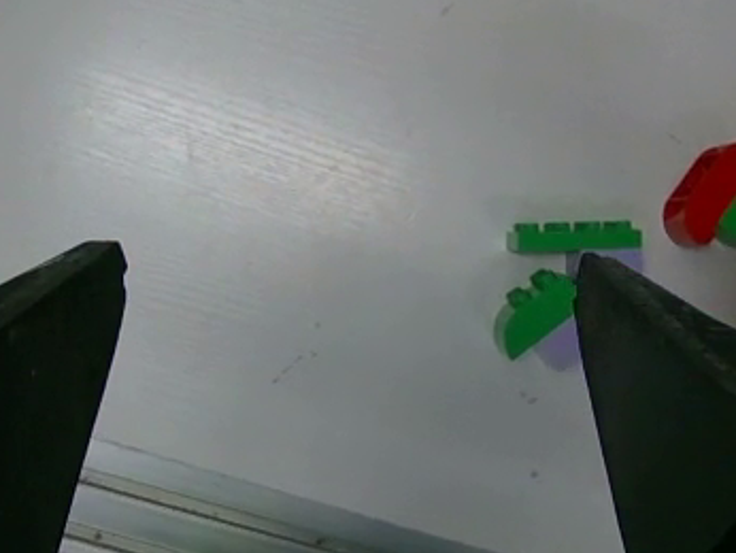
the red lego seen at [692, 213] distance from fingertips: 32.0 centimetres.
